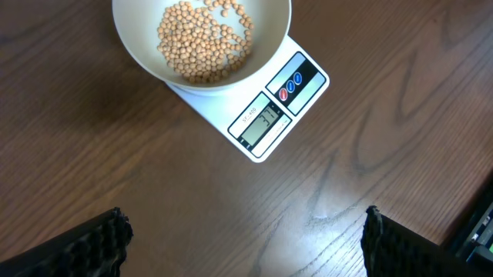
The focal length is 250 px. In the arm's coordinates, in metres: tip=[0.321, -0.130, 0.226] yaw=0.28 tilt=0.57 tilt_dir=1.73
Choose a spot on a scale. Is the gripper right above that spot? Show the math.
Scale: at (256, 114)
Spot straight below the gripper: (232, 184)
Error right in the picture ≈ 0.027 m
Error up in the picture ≈ 0.088 m
Picture right, in the arm's axes = (cos(yaw), sin(yaw)) = (cos(0.28), sin(0.28)) = (0.961, 0.276)
Picture up, in the arm's axes = (-sin(yaw), cos(yaw)) = (-0.276, 0.961)
Move = error right * picture right + error up * picture up = 0.027 * (0.961, 0.276) + 0.088 * (-0.276, 0.961) = (0.002, 0.092) m
Goal = tip + move = (0.321, -0.130) + (0.002, 0.092) = (0.323, -0.038) m
Distance to move = sqrt(0.002^2 + 0.092^2) = 0.092 m
Lined up (within 0.02 m)? 0.092 >= 0.02, so no
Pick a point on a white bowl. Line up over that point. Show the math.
White bowl: at (137, 14)
Spot straight below the gripper: (232, 184)
Error right in the picture ≈ -0.102 m
Error up in the picture ≈ 0.176 m
Picture right, in the arm's axes = (cos(yaw), sin(yaw)) = (cos(0.28), sin(0.28)) = (0.961, 0.276)
Picture up, in the arm's axes = (-sin(yaw), cos(yaw)) = (-0.276, 0.961)
Move = error right * picture right + error up * picture up = -0.102 * (0.961, 0.276) + 0.176 * (-0.276, 0.961) = (-0.147, 0.141) m
Goal = tip + move = (0.321, -0.130) + (-0.147, 0.141) = (0.174, 0.011) m
Distance to move = sqrt((-0.147)^2 + 0.141^2) = 0.204 m
Lined up already (within 0.02 m)? 0.204 >= 0.02, so no
